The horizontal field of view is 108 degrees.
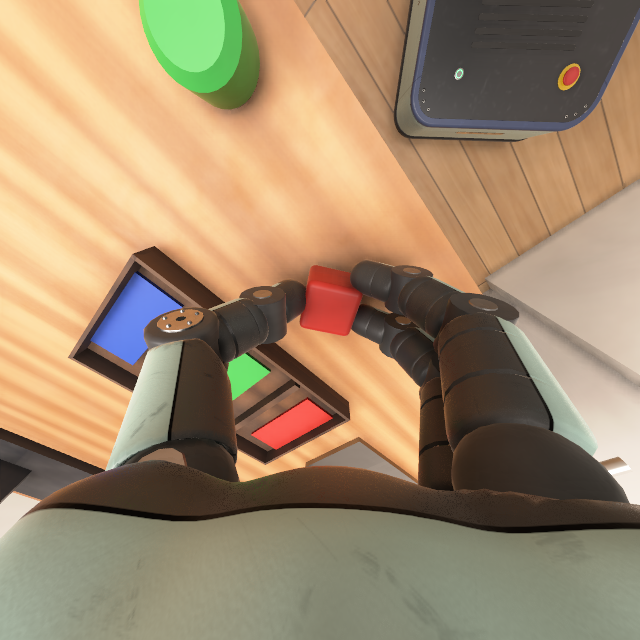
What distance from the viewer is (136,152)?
0.139 m

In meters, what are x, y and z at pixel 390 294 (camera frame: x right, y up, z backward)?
(0.038, 0.014, -0.124)

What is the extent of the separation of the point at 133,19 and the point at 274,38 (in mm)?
68

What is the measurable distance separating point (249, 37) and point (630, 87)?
55.09 inches

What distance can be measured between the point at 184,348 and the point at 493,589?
8.6 cm

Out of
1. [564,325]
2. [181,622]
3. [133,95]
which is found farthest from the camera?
[564,325]

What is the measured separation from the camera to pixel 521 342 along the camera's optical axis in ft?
0.220

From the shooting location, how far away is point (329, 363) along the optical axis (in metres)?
0.218

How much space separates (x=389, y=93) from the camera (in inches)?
31.02

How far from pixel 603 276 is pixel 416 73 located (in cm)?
84.6

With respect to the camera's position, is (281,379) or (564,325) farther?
(564,325)

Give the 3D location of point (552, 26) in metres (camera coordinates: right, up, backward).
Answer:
(0.536, 0.676, -0.531)

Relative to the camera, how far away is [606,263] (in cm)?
76.8

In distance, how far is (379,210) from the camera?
0.150 metres

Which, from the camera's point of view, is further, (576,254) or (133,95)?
(576,254)

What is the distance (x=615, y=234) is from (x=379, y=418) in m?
1.190

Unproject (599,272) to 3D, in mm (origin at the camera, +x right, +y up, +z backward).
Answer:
(927, 158, -765)

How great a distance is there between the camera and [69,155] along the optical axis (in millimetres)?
141

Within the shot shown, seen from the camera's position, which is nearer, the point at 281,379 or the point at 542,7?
the point at 281,379

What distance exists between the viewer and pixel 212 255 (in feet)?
0.555

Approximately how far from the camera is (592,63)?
1.832ft

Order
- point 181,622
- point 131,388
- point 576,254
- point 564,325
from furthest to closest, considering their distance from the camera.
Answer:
point 576,254 → point 564,325 → point 131,388 → point 181,622

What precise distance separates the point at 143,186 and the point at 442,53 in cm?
80.7
